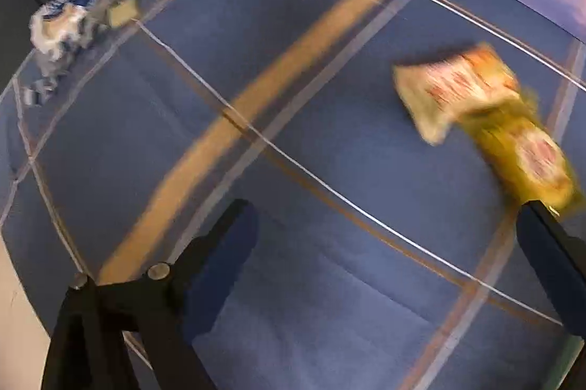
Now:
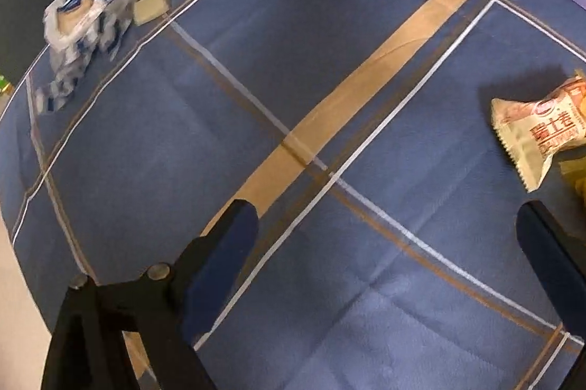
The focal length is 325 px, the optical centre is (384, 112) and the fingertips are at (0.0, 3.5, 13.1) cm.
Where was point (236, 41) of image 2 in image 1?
[194, 38]
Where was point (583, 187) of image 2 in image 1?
[482, 139]
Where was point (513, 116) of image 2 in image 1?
[411, 79]
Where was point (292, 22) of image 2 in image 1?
[237, 19]
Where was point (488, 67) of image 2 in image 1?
[401, 45]
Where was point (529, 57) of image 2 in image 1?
[441, 34]
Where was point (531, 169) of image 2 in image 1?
[432, 125]
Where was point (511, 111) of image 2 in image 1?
[409, 75]
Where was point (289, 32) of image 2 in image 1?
[235, 27]
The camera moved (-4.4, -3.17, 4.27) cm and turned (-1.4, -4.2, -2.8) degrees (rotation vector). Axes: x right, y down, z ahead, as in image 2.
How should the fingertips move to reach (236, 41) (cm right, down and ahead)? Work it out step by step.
Same point in image 1: (194, 38)
Lens distortion: too large to triangulate
Depth ≈ 25.4 cm
Right of the camera ≈ -12.7 cm
Down from the camera ≈ -6.0 cm
From the fingertips = (right, down, depth) − fingertips = (-12.7, -6.0, 25.4) − (0.0, 3.5, 13.1) = (-12.7, -9.5, 12.3) cm
Would closing now pinch that exact spot? no
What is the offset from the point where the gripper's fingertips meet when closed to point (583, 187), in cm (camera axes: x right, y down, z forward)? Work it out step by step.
Same point in image 1: (482, 139)
Lens distortion: too large to triangulate
Depth ≈ 18.9 cm
Right of the camera ≈ 13.6 cm
Down from the camera ≈ 5.2 cm
From the fingertips = (right, down, depth) − fingertips = (13.6, 5.2, 18.9) − (0.0, 3.5, 13.1) = (13.6, 1.7, 5.8) cm
Would closing now pinch that exact spot? no
